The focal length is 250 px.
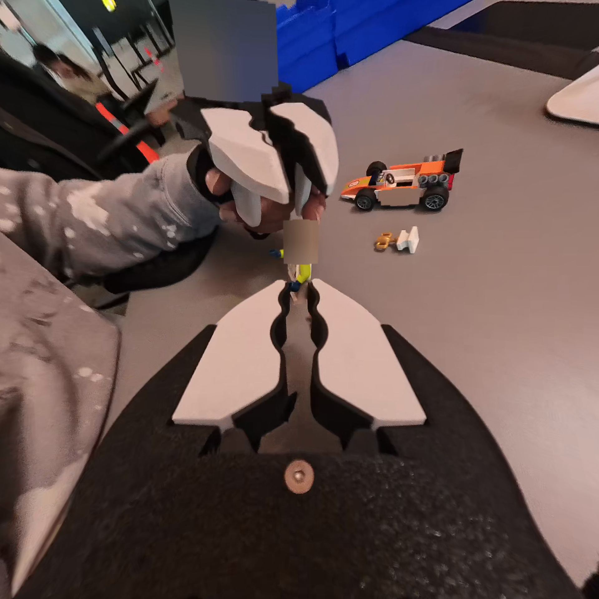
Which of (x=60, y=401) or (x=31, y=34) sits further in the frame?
(x=31, y=34)

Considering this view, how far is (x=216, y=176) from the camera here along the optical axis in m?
0.152

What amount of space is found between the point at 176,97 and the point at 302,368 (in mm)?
745

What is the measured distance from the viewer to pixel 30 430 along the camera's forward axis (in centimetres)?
18.8

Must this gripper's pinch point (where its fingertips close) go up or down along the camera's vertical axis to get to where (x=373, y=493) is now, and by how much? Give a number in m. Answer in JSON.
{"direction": "down", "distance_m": 0.045}

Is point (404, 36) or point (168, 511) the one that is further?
point (404, 36)

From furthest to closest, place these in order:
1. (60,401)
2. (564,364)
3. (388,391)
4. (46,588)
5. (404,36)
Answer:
(404,36) → (60,401) → (564,364) → (388,391) → (46,588)

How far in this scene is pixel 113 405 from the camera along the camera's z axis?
239 mm

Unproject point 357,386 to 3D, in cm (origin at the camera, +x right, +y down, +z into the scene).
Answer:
(1.7, 2.5, 7.2)

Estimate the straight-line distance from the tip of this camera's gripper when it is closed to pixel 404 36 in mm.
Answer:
625

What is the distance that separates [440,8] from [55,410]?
2.641 ft

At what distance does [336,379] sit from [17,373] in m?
0.259

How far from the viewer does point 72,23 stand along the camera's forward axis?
4.193m

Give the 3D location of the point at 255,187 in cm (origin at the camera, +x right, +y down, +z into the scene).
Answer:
(-2.1, -5.3, 11.9)

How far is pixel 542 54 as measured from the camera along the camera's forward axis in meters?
0.301

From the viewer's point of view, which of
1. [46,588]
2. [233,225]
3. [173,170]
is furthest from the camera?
[233,225]

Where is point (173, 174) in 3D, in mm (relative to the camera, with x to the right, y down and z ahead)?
(-128, -127, 255)

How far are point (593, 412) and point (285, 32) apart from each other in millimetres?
618

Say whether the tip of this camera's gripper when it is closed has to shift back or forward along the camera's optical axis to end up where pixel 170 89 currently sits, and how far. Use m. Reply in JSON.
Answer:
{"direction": "forward", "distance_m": 0.544}

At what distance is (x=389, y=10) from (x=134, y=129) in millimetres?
671

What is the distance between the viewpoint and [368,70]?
454 millimetres

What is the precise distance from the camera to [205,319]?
0.257 metres

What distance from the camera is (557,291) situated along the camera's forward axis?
16.2 centimetres

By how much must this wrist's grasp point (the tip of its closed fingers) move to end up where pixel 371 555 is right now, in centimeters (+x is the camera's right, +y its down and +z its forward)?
(1.1, 4.9, -10.4)

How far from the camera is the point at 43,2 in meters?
3.972

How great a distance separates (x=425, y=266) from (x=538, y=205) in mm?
100

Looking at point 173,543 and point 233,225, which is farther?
point 233,225
